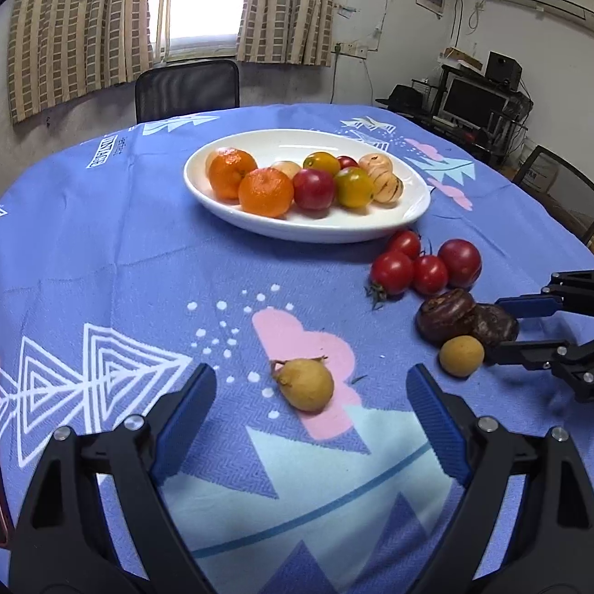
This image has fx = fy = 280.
estimated width of the stemmed longan at <305, 385>	3 cm.
which nearer the stemmed longan at <305, 385> vs the black chair at <187, 89>	The stemmed longan.
